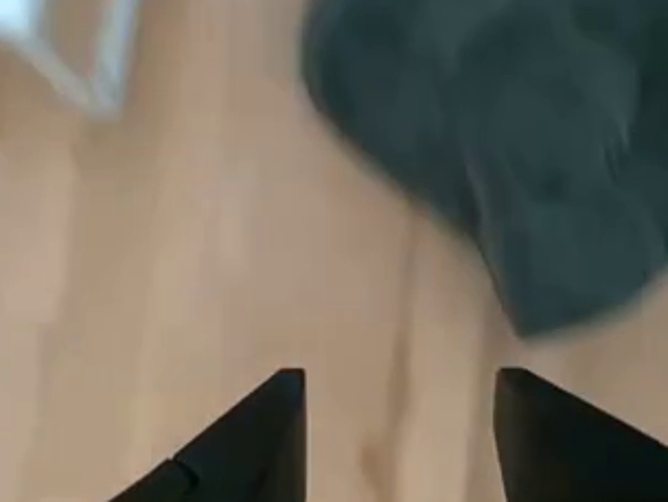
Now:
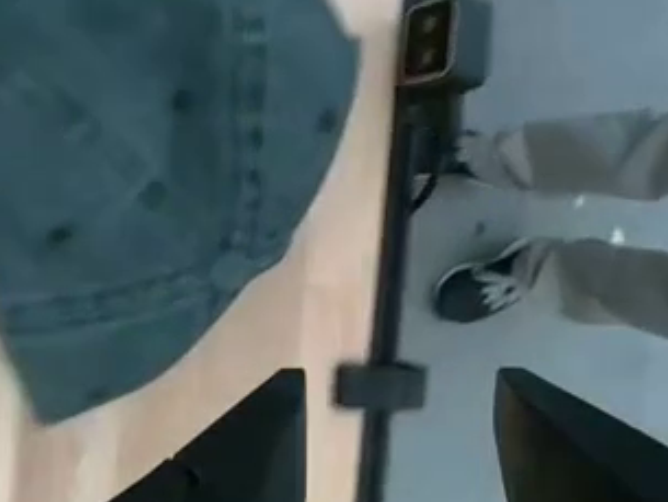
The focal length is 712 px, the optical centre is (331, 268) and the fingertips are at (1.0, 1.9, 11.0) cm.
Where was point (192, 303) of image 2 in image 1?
[651, 239]
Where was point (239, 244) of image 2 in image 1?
out of view
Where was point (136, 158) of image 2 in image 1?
[611, 121]
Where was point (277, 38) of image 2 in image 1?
out of view
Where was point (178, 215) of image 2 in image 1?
[645, 168]
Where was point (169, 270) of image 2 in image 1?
[635, 213]
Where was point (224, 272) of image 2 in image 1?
out of view
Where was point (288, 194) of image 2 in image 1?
out of view
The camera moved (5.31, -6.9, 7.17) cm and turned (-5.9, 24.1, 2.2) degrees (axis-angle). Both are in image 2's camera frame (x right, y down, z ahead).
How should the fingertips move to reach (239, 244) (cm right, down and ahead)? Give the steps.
In image 1: out of view, so can't triangulate
Depth by eye ~ 29.9 cm
Right of the camera = (x - centre x) * depth / focal length = (239 - 331) * 29.9 / 712 = -3.9 cm
Down from the camera = (y - centre y) * depth / focal length = (244 - 268) * 29.9 / 712 = -1.0 cm
From the fingertips = (right, down, depth) - fingertips = (-3.9, -1.0, 29.9) - (1.0, 1.9, 11.0) = (-4.9, -2.9, 18.9) cm
Would closing now pinch that exact spot? no
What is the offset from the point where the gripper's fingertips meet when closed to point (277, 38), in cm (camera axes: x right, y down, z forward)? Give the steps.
In image 1: out of view, so can't triangulate
Depth by eye ~ 30.6 cm
Right of the camera = (x - centre x) * depth / focal length = (277 - 331) * 30.6 / 712 = -2.3 cm
Down from the camera = (y - centre y) * depth / focal length = (38 - 268) * 30.6 / 712 = -9.9 cm
From the fingertips = (right, down, depth) - fingertips = (-2.3, -9.9, 30.6) - (1.0, 1.9, 11.0) = (-3.3, -11.8, 19.6) cm
Would closing now pinch that exact spot? no
